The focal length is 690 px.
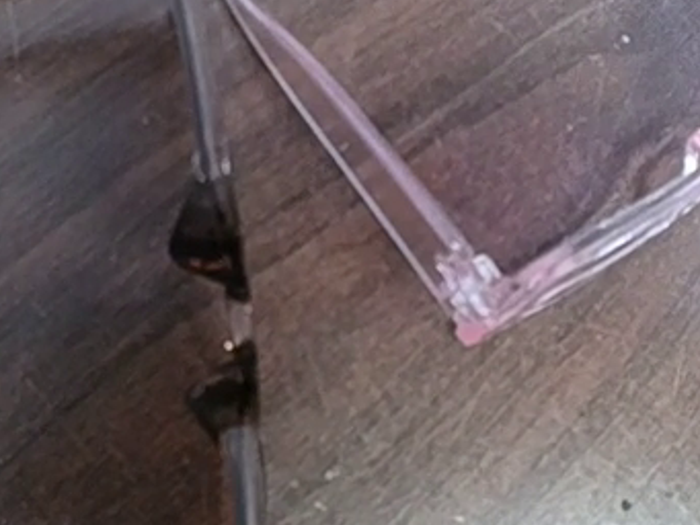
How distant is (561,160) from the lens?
0.150 meters

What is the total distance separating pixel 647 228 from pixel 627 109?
0.029 m

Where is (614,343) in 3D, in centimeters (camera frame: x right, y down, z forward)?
(5.9, 1.7, 14.6)

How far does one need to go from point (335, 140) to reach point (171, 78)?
0.035 metres

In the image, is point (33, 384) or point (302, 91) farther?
point (302, 91)

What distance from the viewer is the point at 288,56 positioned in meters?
0.140

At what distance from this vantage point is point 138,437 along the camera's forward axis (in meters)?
0.120

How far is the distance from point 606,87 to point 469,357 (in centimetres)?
7.6

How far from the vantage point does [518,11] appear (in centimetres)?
15.6

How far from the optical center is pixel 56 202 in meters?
0.124

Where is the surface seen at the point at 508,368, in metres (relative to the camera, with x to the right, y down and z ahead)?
(0.033, 0.021, 0.139)

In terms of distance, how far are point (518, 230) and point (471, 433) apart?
43 mm

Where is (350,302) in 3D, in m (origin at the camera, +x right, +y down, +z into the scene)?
(0.000, 0.008, 0.134)

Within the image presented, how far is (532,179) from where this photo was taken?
5.81 inches

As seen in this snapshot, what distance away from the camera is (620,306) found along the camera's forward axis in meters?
0.148

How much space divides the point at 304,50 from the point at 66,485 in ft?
0.326

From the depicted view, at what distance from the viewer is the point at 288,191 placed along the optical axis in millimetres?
135

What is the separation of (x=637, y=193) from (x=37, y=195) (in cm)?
13.1

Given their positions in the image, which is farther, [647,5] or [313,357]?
[647,5]

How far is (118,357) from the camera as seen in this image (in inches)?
4.79

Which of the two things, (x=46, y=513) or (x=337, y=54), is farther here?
(x=337, y=54)

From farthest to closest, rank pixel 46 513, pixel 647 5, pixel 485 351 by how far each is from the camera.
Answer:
pixel 647 5, pixel 485 351, pixel 46 513

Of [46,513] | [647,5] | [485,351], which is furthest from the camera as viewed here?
[647,5]
